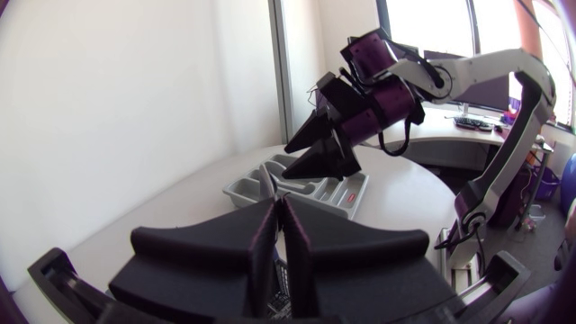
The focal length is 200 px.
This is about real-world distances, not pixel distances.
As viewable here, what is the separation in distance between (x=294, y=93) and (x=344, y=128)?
1.331 metres

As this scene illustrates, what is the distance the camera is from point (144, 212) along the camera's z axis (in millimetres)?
561

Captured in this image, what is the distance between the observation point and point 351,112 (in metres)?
0.236

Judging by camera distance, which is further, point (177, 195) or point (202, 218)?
point (177, 195)

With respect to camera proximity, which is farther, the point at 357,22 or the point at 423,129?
the point at 357,22

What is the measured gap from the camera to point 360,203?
523 millimetres

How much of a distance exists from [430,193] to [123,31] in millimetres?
1146

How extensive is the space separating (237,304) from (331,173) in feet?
0.733

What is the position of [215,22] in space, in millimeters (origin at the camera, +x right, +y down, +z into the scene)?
(-306, -592, 814)

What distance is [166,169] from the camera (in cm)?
71.8

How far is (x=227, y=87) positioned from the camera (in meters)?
0.953

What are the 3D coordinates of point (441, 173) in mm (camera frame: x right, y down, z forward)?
(1661, 271, 1600)

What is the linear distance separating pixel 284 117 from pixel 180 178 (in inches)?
22.30

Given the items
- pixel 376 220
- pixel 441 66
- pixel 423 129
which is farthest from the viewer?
pixel 423 129

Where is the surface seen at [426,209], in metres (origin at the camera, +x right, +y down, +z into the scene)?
(0.404, 0.172, 0.438)

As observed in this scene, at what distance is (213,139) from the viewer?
36.20 inches

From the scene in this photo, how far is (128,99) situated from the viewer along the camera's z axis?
21.64 inches

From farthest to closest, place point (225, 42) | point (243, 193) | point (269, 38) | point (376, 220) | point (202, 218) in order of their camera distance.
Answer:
point (269, 38) > point (225, 42) > point (243, 193) > point (202, 218) > point (376, 220)

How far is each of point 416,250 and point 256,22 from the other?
1283mm

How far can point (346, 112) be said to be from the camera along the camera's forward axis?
236 millimetres

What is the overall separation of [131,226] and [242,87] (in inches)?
33.11

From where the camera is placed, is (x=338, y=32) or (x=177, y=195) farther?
(x=338, y=32)

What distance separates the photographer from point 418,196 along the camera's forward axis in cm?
49.6
